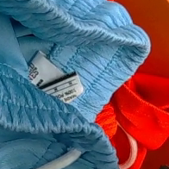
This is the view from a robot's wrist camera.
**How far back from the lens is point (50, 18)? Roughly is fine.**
approx. 134 millimetres

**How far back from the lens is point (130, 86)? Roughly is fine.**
approx. 249 millimetres

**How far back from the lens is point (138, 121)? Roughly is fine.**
approx. 236 millimetres

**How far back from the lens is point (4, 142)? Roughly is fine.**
approx. 177 millimetres

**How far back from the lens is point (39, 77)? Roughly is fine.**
approx. 195 millimetres

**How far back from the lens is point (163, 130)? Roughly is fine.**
approx. 247 millimetres

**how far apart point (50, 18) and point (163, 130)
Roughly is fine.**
approx. 146 millimetres

